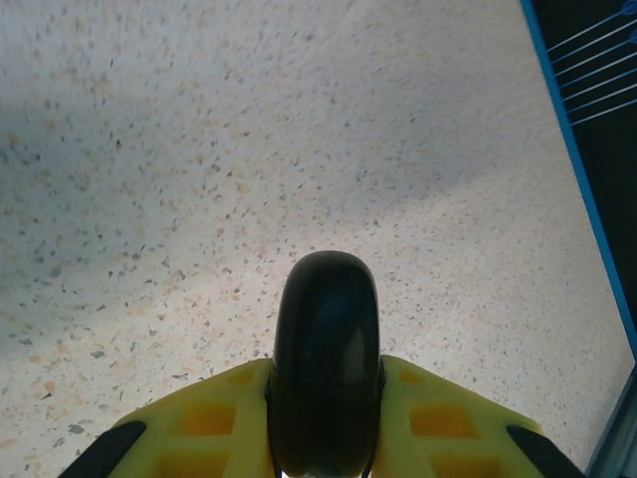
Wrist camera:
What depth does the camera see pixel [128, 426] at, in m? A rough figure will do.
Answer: 0.06
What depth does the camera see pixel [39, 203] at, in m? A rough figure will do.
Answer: 0.15
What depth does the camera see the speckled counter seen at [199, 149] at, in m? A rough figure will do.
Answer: 0.19
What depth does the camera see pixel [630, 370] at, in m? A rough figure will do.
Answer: 0.49
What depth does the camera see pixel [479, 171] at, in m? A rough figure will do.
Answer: 0.35
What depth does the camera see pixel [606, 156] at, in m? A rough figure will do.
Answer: 0.53
